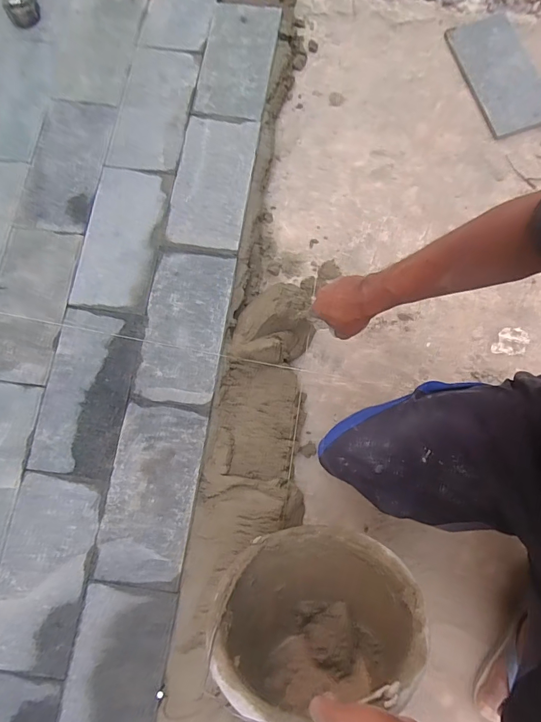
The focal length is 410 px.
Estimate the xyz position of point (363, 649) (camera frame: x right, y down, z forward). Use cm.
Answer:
(13.5, 41.6, 55.2)

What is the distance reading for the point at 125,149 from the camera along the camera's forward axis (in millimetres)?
897

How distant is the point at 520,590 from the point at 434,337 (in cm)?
48.5

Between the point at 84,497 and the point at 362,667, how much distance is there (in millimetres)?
515

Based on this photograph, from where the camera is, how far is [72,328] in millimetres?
793

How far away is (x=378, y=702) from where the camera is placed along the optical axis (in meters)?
0.365

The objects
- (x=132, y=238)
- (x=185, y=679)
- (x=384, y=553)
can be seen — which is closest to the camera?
(x=384, y=553)

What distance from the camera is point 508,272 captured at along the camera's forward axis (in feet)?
1.426

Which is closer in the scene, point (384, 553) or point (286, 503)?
point (384, 553)

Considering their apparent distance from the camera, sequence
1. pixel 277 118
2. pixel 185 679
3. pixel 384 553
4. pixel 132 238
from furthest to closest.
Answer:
1. pixel 277 118
2. pixel 132 238
3. pixel 185 679
4. pixel 384 553

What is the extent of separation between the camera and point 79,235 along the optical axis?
845 millimetres

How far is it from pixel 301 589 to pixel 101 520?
0.352 metres

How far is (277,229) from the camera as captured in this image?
34.95 inches

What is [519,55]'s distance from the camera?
3.072ft

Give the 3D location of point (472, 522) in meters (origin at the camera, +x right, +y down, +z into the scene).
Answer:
(0.287, 0.229, 0.544)

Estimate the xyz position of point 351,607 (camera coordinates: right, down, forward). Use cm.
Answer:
(12.2, 36.9, 57.9)

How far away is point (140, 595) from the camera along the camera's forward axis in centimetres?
65.7

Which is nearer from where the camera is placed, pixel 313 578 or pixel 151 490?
pixel 313 578

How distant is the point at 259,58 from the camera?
92.3cm

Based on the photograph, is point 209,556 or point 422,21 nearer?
point 209,556

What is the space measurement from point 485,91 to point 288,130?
17.86 inches

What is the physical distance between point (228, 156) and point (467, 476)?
2.436ft

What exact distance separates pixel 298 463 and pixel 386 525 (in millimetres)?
194
